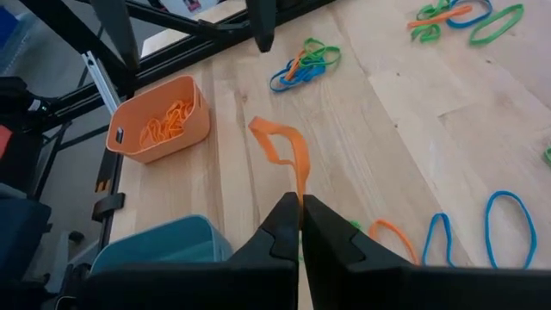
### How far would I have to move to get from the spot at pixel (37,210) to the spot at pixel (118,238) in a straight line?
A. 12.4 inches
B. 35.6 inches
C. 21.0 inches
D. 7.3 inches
B

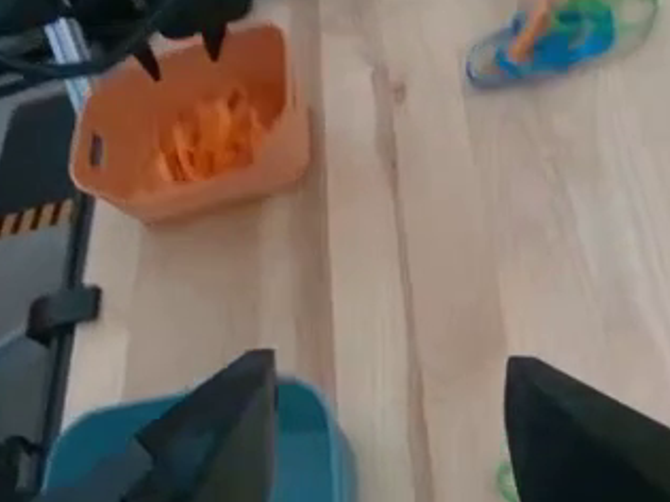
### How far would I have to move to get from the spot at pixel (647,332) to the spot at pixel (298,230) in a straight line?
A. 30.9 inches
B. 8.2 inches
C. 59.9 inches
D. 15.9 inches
B

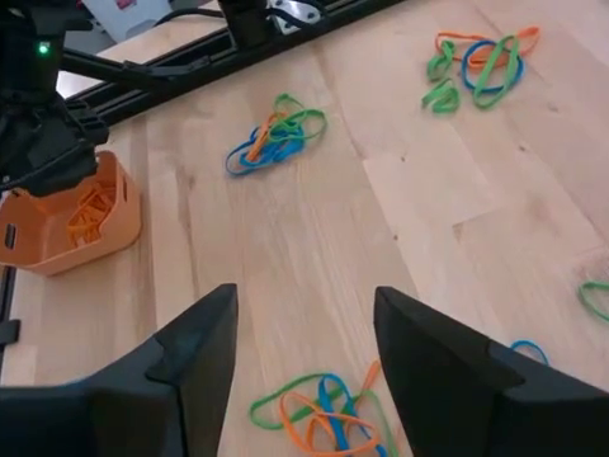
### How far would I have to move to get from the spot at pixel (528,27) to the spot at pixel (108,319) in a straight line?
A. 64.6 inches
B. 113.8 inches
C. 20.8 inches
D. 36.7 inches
C

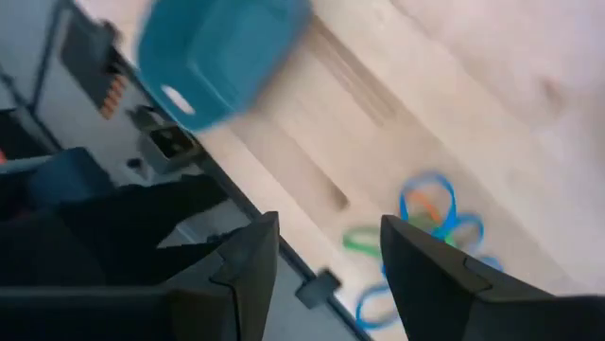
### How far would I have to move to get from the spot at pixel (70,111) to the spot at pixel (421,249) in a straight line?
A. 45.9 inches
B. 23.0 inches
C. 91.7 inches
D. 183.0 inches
C

